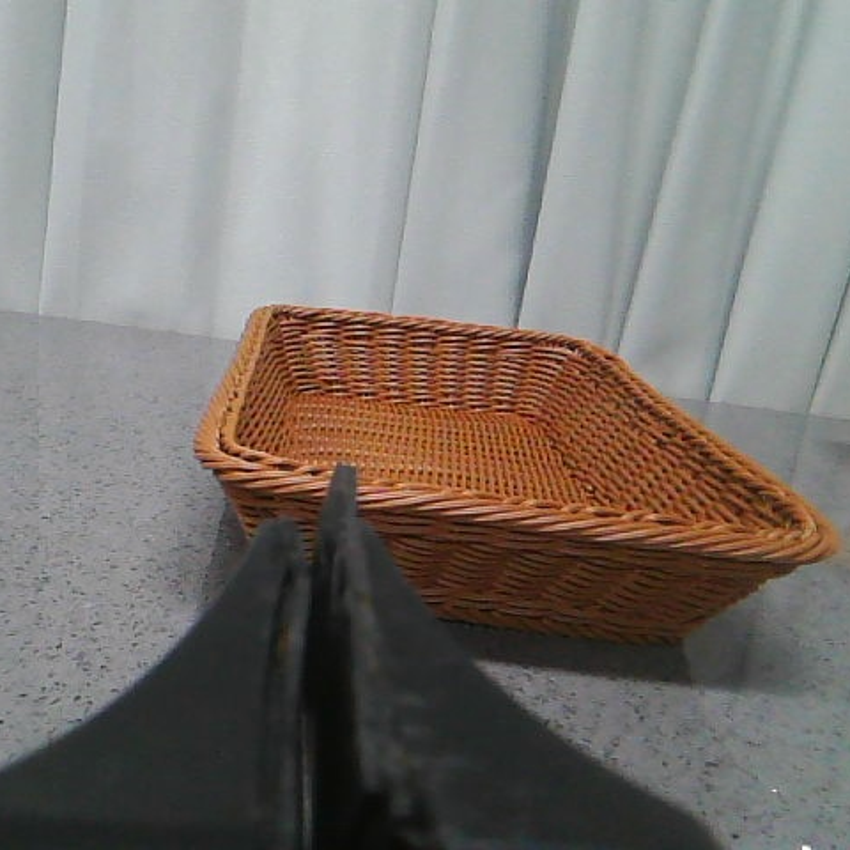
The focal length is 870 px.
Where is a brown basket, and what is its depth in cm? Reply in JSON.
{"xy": [500, 468], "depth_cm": 49.7}
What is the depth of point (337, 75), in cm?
72.6
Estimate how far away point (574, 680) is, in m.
0.320
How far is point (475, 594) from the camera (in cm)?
33.1
